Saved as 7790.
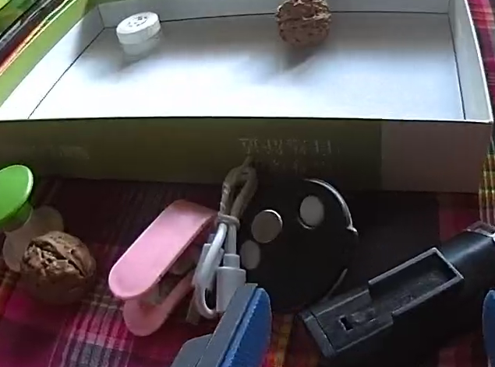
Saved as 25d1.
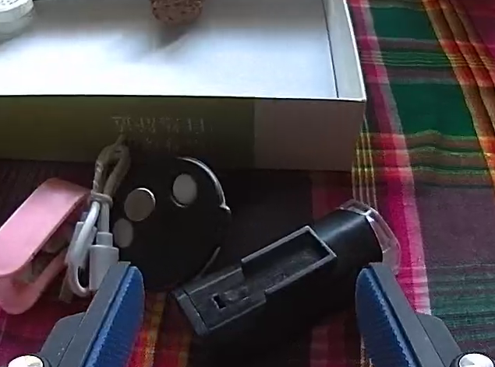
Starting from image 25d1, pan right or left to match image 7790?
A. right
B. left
B.
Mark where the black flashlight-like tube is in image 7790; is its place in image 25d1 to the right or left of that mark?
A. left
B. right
A.
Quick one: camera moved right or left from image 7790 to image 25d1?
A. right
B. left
A.
